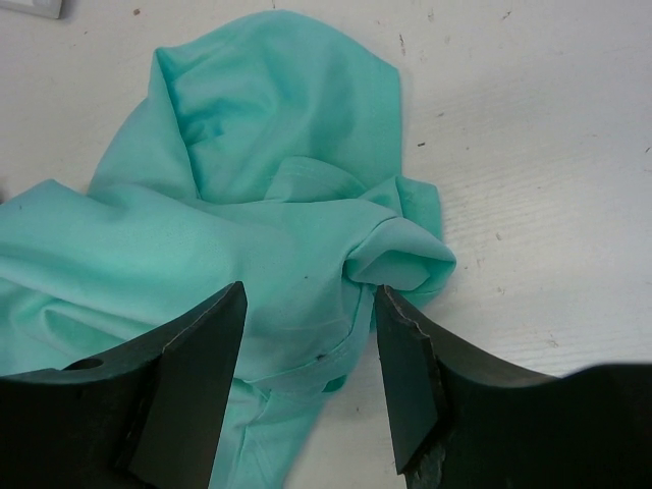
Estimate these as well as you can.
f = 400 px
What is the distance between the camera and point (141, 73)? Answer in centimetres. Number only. 32.7
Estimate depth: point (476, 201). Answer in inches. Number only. 9.4
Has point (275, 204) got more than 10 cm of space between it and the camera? yes
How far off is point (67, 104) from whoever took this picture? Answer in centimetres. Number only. 35.0
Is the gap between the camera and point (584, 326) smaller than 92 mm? no
